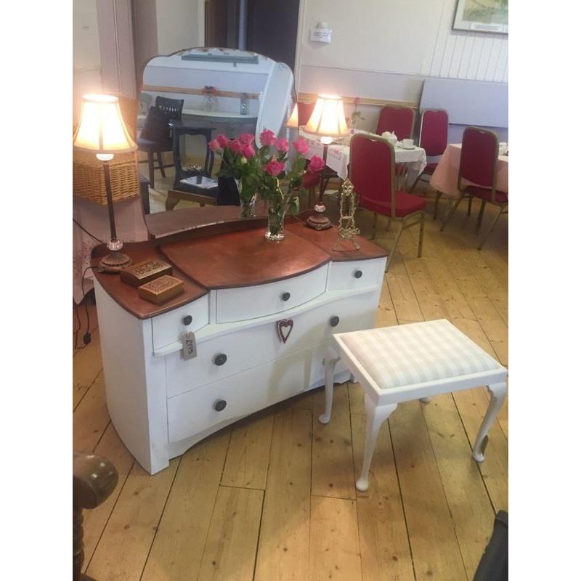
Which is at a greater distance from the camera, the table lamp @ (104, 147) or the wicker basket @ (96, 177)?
wicker basket
